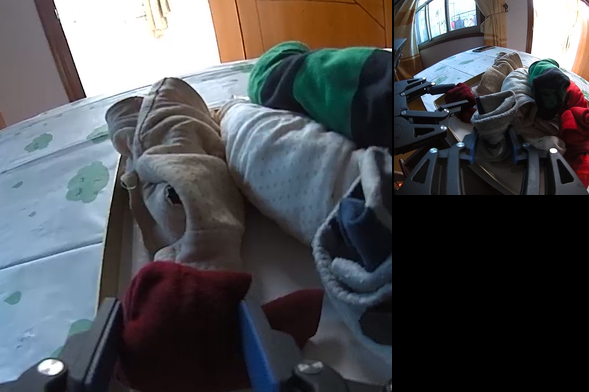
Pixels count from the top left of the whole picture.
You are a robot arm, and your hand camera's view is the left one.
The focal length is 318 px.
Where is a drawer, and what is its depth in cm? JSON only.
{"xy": [111, 245], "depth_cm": 14.9}
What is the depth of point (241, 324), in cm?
9.8
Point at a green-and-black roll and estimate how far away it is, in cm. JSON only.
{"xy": [339, 89], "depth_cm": 11.3}
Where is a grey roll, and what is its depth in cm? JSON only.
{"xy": [386, 234], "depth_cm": 7.8}
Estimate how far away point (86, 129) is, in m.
0.334
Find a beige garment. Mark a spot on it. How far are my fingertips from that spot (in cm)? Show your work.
Where the fingertips would meet: pixel (179, 308), depth ≈ 13.1 cm
Beige garment: pixel (183, 182), depth ≈ 13.0 cm
Ahead = object depth − fingertip depth = 13.0 − 13.1 = -0.1 cm
Right of the fingertips ≈ 0.2 cm
Down from the fingertips ≈ -5.2 cm
Straight-line distance = √(ahead² + right² + down²) = √((-0.1)² + 0.2² + (-5.2)²) = 5.2 cm
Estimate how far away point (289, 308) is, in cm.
10.2
